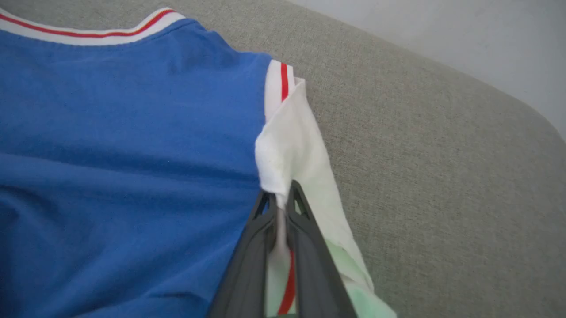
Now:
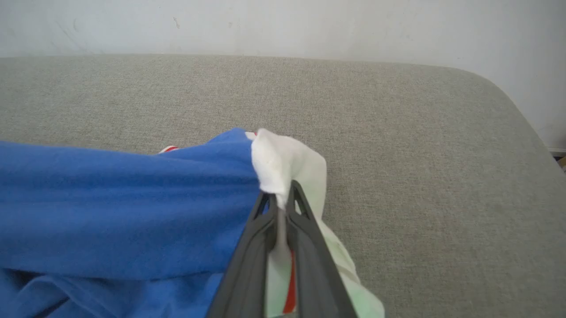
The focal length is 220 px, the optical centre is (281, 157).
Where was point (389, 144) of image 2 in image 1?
[458, 187]
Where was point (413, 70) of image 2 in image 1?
[489, 93]
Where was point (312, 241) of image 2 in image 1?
on the gripper
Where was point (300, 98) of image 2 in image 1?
[358, 85]
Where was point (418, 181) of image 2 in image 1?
[483, 251]
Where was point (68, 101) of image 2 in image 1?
out of view
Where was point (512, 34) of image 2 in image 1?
out of view
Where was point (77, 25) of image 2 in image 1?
out of view
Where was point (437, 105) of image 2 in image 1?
[513, 148]
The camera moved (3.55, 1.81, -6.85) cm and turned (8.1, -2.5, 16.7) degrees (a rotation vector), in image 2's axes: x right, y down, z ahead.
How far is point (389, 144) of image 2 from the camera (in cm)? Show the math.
Same point in image 1: (458, 187)
Lens distortion: small
Corrected for the turn = (458, 187) rotated by (-8.1, 2.5, -16.7) degrees = (483, 164)
Parallax in x = 483 - 389 = 94 px
Pixels from centre = 483 - 281 = 202 px
Depth = (focal length × move right - pixels from centre × move ahead) / parallax = (220 × 3.55 - 202 × (-6.85)) / 94 = (781 - (-1383.7)) / 94 = 2164.7 / 94 = 23.0 cm
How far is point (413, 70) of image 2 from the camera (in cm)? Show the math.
Same point in image 1: (489, 93)
Lens distortion: too large to triangulate
Depth ≈ 32.3 cm
